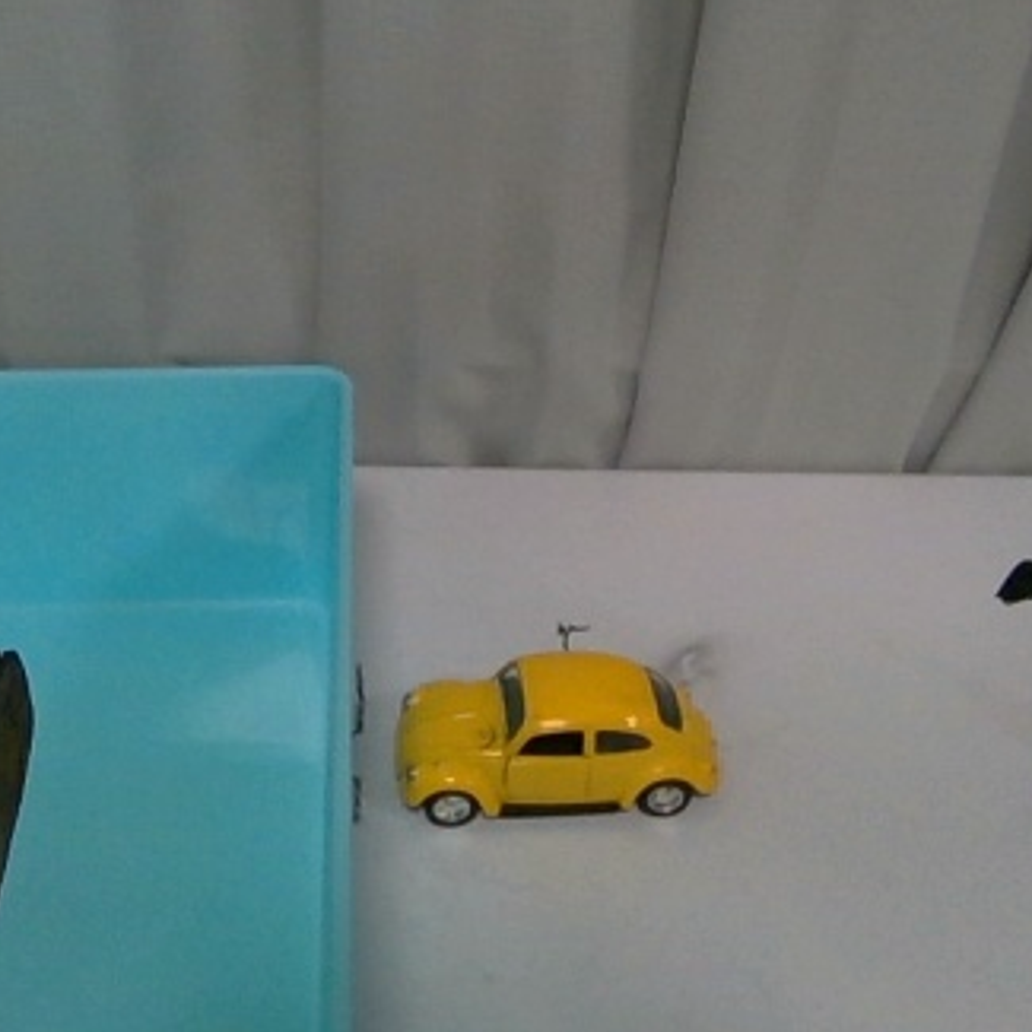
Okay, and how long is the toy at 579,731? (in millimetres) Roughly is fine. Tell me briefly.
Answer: Roughly 101 millimetres at its longest.
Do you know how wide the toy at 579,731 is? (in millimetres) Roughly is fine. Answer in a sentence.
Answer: It's about 50 millimetres across.
